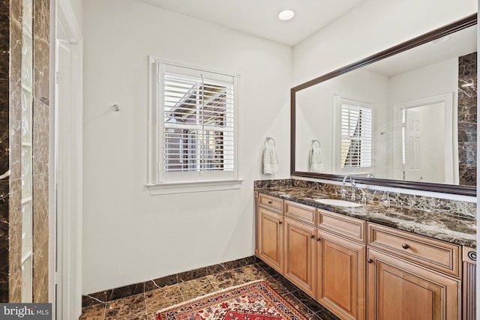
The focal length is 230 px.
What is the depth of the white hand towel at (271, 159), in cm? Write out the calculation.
Edges: (268, 145), (268, 174)
True size: about 35.0 cm
Apparent size = 174 - 145 = 29 px
Depth = focal length * true size / apparent size = 230 * 35.0 / 29 = 277.6 cm
